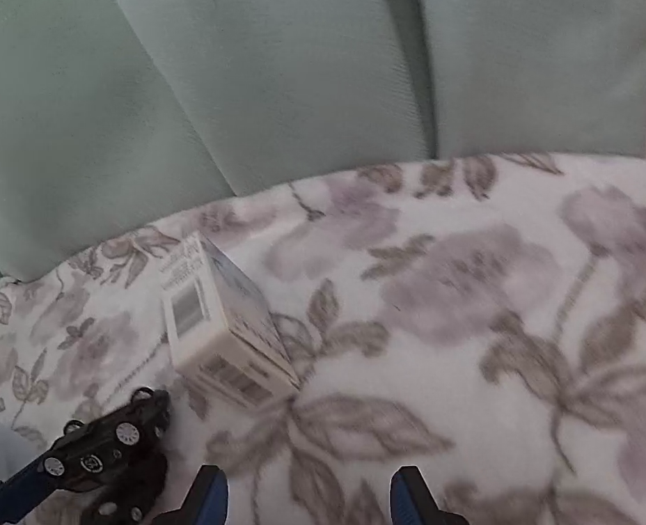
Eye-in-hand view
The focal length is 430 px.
> How far is the spot at 241,263 from where the picture was taken, in cm?
23.0 cm
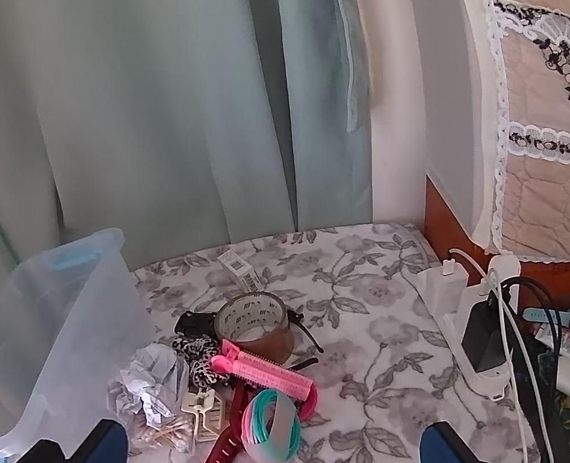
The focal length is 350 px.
> How far is the spot at 305,256 from where the picture was taken, in cm?
55.3 cm
